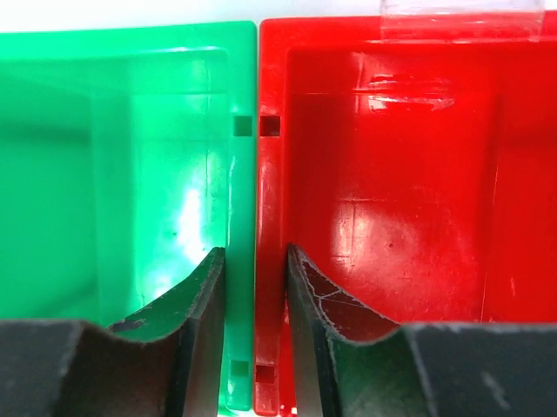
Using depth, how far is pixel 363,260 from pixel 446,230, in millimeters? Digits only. 43
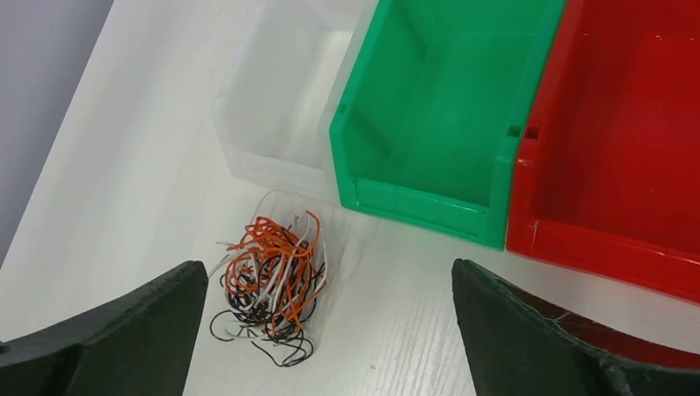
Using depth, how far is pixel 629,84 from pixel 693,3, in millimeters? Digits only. 51
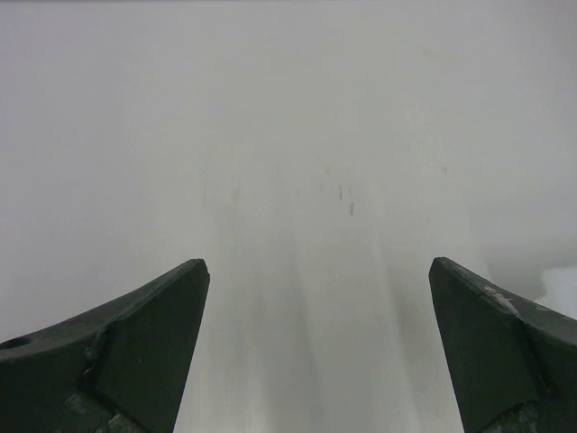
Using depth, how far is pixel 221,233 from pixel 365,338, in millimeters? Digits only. 125
